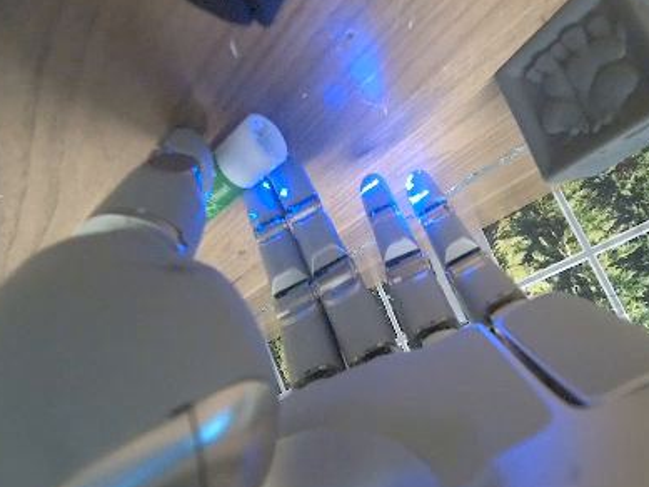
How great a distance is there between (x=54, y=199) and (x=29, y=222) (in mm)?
18

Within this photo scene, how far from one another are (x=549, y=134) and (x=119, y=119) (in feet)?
0.524

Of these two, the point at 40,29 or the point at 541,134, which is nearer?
the point at 40,29

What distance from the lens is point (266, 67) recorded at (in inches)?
4.80

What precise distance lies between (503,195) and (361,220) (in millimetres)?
196

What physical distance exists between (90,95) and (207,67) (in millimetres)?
31

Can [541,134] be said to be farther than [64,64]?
Yes

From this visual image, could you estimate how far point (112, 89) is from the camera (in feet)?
0.368

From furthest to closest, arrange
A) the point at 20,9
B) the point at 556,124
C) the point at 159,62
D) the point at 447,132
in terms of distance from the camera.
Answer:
the point at 447,132 → the point at 556,124 → the point at 159,62 → the point at 20,9

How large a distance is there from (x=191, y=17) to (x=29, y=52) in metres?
0.036

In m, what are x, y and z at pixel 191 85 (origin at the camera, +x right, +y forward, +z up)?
(-0.039, 0.120, 0.043)

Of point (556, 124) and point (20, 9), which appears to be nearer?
point (20, 9)

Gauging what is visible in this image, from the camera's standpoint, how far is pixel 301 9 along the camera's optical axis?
0.106m

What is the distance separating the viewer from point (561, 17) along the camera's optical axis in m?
0.140

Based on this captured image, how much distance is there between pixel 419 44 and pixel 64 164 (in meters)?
0.125

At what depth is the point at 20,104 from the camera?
108mm

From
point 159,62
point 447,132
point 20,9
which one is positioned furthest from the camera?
point 447,132

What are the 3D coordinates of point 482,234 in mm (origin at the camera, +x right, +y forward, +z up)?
(244, 546, 13)

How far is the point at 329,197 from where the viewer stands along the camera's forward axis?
233mm

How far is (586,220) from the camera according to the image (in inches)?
17.81

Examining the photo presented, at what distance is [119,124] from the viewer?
0.125 m

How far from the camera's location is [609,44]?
129mm

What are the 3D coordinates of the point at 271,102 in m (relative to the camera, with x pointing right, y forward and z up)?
(-0.018, 0.137, 0.045)
